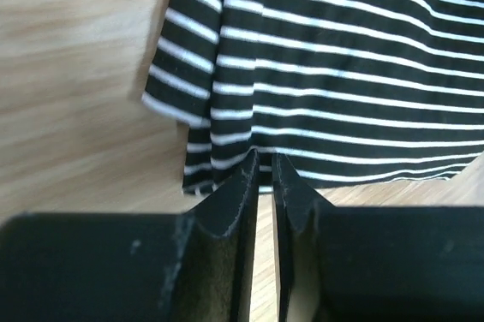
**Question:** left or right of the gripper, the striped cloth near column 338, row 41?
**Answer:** right

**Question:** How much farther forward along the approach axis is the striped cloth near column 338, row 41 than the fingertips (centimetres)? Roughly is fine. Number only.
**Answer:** 5

